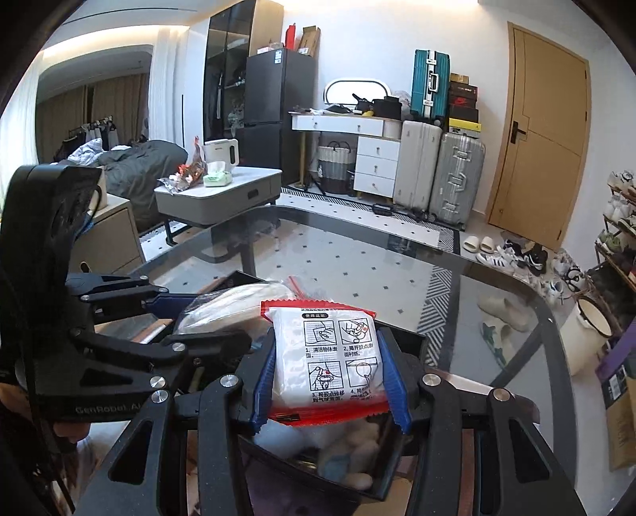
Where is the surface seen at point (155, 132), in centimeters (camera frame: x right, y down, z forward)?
(-247.5, -202.7, 234.5)

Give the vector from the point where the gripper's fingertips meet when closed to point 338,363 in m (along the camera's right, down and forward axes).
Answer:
(0.002, 0.000, -0.033)

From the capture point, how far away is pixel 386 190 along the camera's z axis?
6.207 ft

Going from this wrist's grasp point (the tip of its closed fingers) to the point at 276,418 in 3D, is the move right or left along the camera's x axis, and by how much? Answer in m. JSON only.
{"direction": "left", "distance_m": 0.023}

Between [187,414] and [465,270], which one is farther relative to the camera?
[465,270]

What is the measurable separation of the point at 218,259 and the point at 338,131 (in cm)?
184.4

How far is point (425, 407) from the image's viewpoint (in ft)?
0.221

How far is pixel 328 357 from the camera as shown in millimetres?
98

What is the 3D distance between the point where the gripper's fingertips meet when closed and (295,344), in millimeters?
34

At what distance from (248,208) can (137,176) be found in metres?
0.997

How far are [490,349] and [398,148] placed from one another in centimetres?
180.7

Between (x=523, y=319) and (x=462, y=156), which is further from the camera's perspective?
(x=462, y=156)

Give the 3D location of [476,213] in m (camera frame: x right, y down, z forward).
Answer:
(1.412, -0.592, 2.005)

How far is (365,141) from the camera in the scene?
1748 mm

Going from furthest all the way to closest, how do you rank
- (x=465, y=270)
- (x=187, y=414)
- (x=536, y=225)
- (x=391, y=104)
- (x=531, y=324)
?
(x=536, y=225), (x=391, y=104), (x=465, y=270), (x=531, y=324), (x=187, y=414)

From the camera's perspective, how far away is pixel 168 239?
1.235 meters

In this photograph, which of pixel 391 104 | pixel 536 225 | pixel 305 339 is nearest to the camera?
pixel 305 339

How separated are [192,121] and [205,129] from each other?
0.314 metres

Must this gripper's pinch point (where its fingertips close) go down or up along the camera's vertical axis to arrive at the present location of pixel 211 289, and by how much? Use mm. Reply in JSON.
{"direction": "up", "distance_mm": 24}

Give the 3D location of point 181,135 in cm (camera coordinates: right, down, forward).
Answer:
(-204.7, -192.9, 248.8)

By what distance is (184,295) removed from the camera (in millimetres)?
154

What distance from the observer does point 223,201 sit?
3.316 feet

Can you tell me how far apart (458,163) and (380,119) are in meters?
0.681

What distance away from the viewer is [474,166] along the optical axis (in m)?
1.409

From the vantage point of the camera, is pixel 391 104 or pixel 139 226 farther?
pixel 391 104

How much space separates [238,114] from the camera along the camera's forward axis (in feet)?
6.949

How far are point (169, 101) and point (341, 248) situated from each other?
371.5cm
